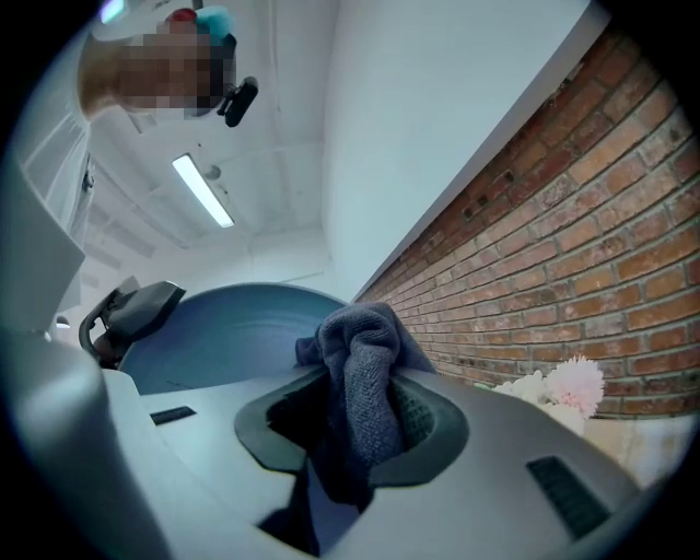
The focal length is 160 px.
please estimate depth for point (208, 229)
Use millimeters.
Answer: 2661 mm.
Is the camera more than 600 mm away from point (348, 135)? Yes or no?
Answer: Yes.
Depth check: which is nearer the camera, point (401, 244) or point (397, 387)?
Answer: Point (397, 387).
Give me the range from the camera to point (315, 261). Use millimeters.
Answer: 3221 mm.
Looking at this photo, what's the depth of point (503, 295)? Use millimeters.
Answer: 453 mm.
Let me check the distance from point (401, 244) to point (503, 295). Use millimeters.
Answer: 522 mm.
